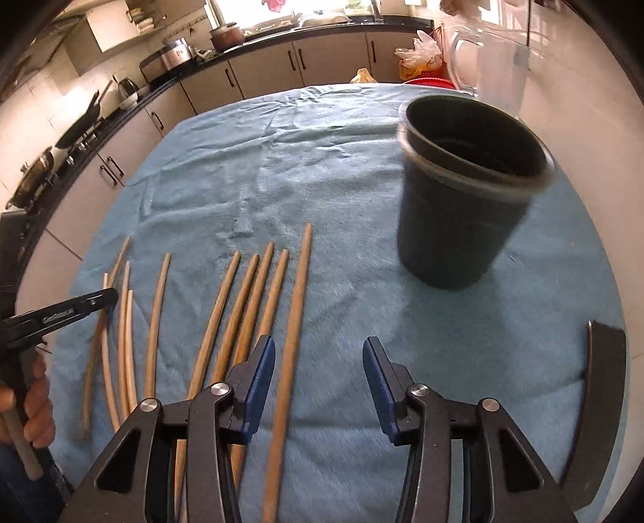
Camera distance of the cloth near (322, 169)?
224 mm
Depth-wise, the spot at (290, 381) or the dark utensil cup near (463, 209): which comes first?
the dark utensil cup near (463, 209)
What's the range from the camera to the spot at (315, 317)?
157 mm
